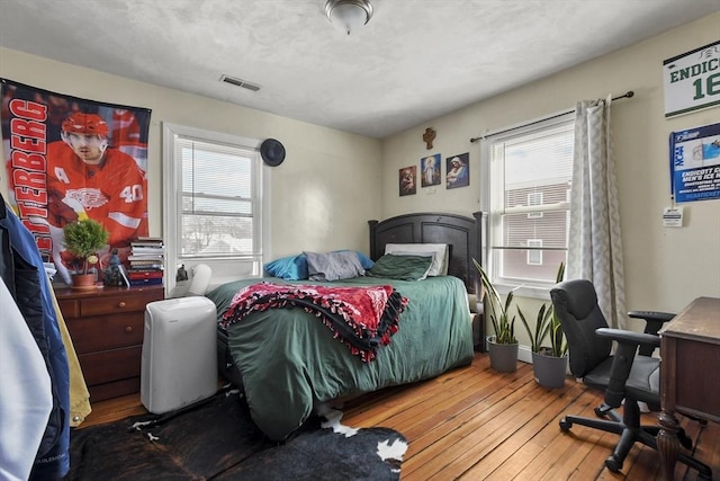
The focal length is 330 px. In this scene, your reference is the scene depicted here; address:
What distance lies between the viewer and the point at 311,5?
2.00m

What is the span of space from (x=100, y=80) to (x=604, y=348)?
4.10 meters

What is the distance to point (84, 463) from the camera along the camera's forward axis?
5.49 feet

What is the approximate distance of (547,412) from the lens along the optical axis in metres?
2.17

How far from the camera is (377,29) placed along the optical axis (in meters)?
2.24

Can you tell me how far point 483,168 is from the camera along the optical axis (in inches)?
133

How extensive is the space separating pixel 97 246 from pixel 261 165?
5.45 ft

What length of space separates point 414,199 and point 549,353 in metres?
2.20

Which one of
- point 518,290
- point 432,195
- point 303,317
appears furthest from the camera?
point 432,195

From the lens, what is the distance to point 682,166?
2.23m

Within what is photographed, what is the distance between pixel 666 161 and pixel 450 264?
1.89m

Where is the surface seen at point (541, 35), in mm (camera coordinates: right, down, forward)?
(1264, -1425, 2328)

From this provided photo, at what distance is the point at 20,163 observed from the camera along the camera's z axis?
2418 mm

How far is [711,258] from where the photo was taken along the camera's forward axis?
2.14m

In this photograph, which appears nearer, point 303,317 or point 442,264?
point 303,317

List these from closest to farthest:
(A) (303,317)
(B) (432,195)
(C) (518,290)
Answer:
(A) (303,317), (C) (518,290), (B) (432,195)

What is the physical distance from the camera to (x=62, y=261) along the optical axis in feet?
8.30

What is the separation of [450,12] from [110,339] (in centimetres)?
317

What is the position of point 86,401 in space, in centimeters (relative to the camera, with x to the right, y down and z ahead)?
(-112, 66, 137)

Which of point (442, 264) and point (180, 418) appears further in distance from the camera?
point (442, 264)

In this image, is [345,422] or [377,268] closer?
[345,422]

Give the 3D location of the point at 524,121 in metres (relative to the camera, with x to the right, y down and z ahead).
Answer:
(1.51, -1.09, 3.06)

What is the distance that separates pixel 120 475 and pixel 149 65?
2.79m
